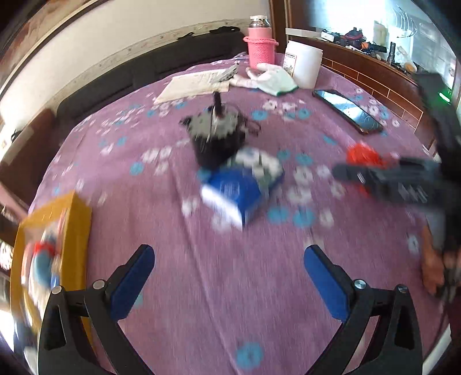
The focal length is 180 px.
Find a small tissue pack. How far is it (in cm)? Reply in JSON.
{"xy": [234, 190], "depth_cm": 16.1}
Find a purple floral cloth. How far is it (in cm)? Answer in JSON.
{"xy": [228, 300], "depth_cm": 12.8}
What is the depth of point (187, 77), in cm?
45.1
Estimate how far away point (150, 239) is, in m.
0.168
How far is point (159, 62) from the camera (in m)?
1.026
